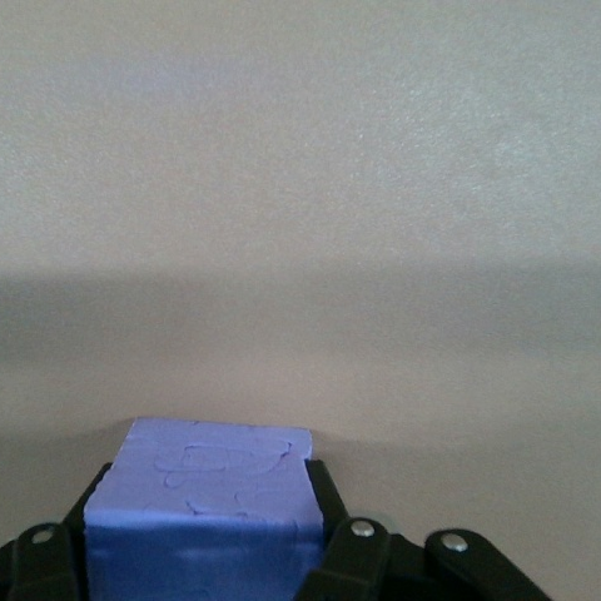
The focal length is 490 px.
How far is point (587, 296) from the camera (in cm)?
16.1
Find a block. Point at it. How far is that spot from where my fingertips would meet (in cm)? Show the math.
Where the fingertips would meet: at (215, 478), depth ≈ 16.4 cm
Block: at (203, 512), depth ≈ 11.3 cm
Ahead = object depth - fingertip depth = 11.3 - 16.4 = -5.1 cm
Right of the fingertips ≈ 0.1 cm
Down from the fingertips ≈ -1.0 cm
Total distance = sqrt(ahead^2 + right^2 + down^2) = sqrt((-5.1)^2 + 0.1^2 + (-1.0)^2) = 5.2 cm
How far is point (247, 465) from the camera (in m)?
0.136
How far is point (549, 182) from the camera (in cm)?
15.5
